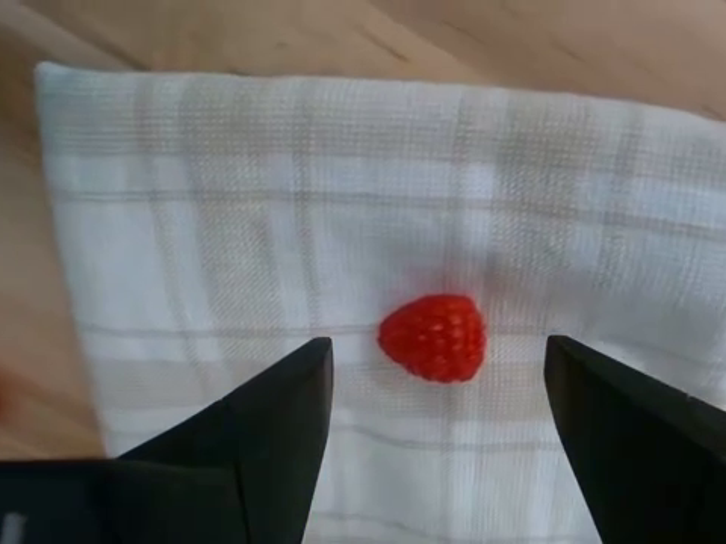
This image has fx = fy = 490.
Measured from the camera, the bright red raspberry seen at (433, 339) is 12.3 cm away.
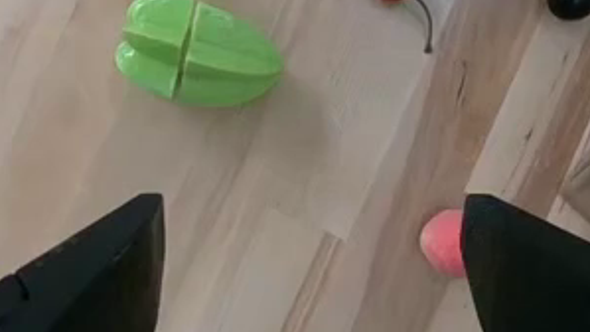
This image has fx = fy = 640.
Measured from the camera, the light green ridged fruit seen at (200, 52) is 28.6 cm away.
